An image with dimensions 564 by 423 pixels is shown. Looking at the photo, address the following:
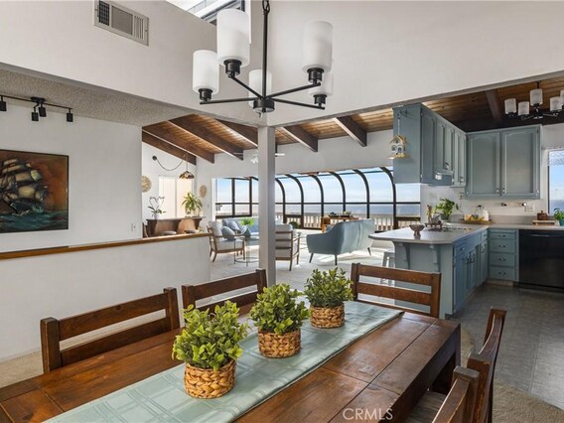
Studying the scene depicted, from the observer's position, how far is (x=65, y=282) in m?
3.03

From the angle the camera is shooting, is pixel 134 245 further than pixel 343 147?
No

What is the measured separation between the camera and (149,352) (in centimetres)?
125

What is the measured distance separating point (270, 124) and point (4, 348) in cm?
322

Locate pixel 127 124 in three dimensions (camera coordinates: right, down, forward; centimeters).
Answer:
(-235, -132, 508)

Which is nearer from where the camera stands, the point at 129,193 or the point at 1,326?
the point at 1,326

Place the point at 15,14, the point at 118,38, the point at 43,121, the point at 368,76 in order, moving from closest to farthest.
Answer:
the point at 15,14, the point at 118,38, the point at 368,76, the point at 43,121

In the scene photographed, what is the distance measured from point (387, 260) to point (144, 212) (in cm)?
734

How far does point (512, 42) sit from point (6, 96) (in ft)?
16.3

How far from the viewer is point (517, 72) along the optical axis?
2.37 m

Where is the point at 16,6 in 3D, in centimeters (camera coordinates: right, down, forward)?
(-166, -129, 210)

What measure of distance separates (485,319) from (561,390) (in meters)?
1.38

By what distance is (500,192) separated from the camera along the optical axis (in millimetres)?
5227

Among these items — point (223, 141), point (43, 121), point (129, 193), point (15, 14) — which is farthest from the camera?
point (223, 141)

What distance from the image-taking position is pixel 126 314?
139cm

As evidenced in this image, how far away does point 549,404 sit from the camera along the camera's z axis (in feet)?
6.94

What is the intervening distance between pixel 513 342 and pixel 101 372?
3.45 m

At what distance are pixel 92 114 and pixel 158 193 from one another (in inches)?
226

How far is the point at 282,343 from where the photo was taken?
45.8 inches

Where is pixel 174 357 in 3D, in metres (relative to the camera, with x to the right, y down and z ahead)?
(-0.34, 0.46, 1.05)

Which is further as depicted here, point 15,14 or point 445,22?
point 445,22

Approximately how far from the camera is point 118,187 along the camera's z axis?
5.00 m

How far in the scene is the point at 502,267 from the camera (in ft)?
16.1
